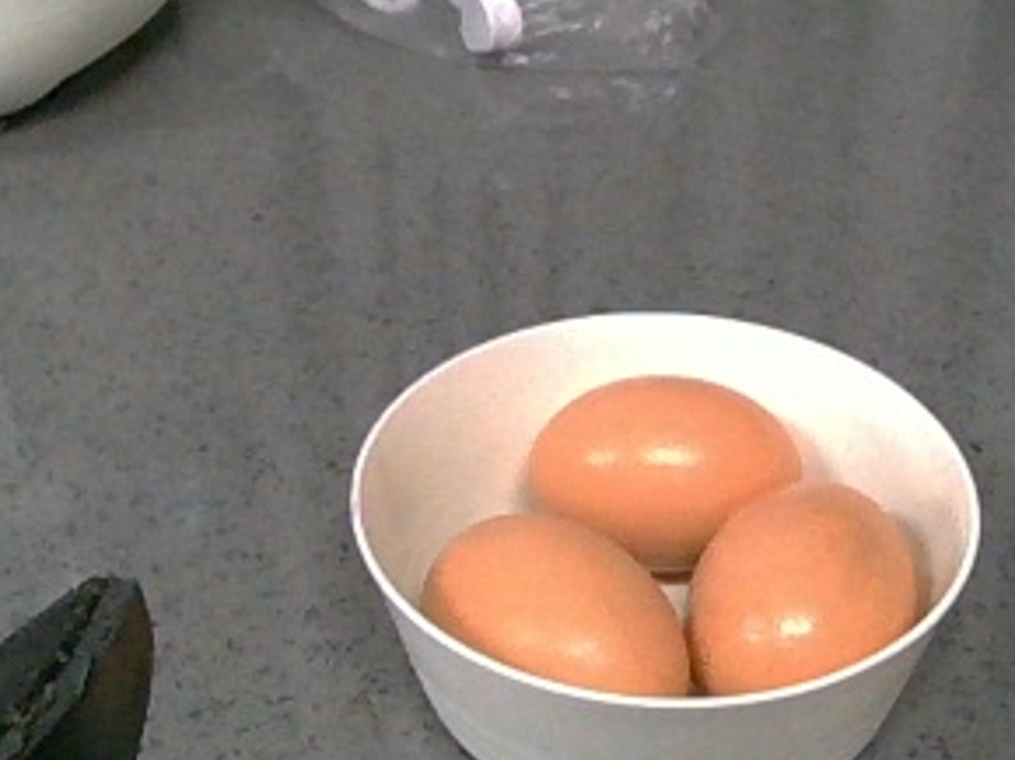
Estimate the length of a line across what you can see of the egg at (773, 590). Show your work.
Real size ≈ 4.4 cm
Edges: (688, 616), (913, 549)
Size in the image = sqrt((913 - 688)^2 + (616 - 549)^2) = 235 px
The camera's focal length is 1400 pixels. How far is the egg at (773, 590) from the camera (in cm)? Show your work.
Depth = focal length * real size / size in the image = 1400 * 4.4 / 235 = 26.2 cm
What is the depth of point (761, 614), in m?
0.244
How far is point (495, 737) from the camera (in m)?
0.243
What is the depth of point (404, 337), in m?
0.400
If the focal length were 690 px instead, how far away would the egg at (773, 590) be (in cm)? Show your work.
Depth = focal length * real size / size in the image = 690 * 4.4 / 235 = 12.9 cm
